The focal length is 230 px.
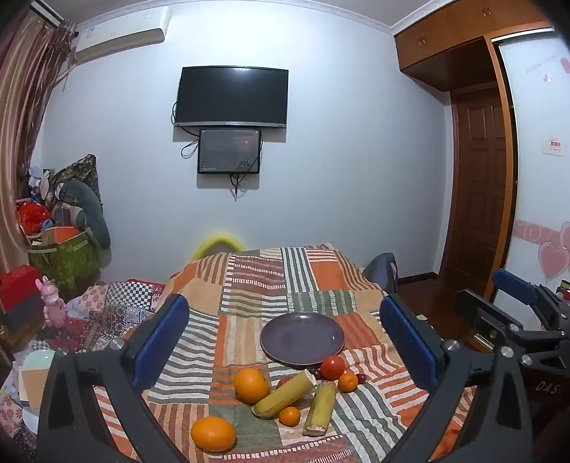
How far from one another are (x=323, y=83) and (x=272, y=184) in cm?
85.0

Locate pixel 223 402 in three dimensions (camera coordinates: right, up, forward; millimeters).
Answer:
(-103, -288, 296)

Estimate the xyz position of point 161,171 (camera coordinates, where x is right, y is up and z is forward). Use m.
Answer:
(-0.810, 0.389, 1.311)

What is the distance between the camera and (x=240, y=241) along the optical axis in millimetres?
1542

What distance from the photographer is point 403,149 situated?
1.673 metres

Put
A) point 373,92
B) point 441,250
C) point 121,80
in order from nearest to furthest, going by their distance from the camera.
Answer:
1. point 121,80
2. point 373,92
3. point 441,250

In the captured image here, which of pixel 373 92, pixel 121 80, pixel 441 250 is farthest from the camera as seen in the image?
pixel 441 250

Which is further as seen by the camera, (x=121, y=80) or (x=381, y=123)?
(x=381, y=123)

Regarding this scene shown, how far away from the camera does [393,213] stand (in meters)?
1.782

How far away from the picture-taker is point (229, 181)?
4.709 feet

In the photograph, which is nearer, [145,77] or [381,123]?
[145,77]

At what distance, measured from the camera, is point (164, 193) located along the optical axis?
1.350 m

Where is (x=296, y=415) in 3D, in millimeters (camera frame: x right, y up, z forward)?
(17, -281, 266)

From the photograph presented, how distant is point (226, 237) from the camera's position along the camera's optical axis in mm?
1490

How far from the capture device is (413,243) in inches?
75.67

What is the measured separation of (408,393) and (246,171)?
1346 millimetres

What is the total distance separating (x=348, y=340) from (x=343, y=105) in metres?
1.575

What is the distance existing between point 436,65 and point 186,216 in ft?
7.528

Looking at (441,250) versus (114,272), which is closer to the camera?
(114,272)

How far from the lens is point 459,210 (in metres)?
1.738

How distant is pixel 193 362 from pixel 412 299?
1932 mm

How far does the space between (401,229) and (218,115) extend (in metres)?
1.709

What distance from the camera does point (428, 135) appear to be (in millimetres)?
1705
